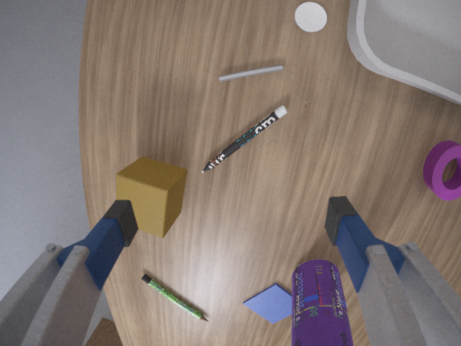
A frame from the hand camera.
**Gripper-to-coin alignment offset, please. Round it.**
Move the gripper 2 in right and 4 in up.

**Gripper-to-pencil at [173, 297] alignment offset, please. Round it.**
Move the gripper 3 in left and 8 in down.

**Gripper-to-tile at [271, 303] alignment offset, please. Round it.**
Move the gripper 2 in right and 8 in down.

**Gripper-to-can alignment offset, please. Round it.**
Move the gripper 3 in right and 4 in down.

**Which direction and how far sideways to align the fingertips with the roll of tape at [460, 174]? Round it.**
Roughly 9 in right.

